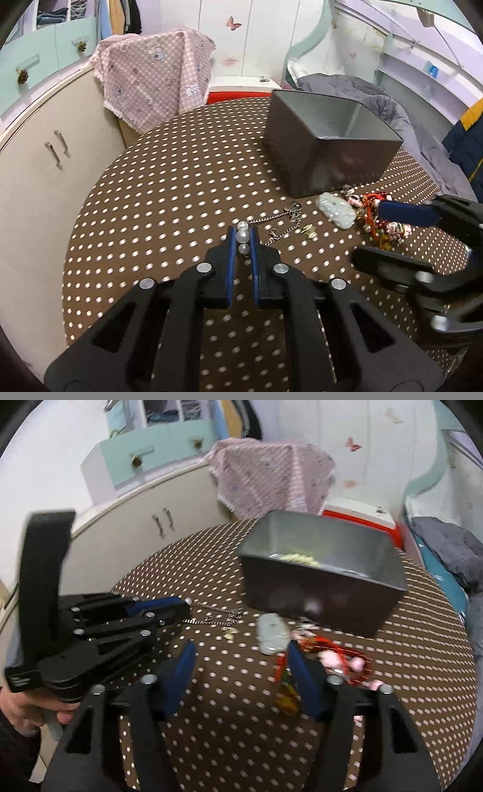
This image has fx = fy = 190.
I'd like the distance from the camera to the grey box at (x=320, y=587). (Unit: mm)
136
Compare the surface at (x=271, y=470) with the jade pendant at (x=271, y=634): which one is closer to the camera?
jade pendant at (x=271, y=634)
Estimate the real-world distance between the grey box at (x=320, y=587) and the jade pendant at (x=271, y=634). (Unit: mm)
59
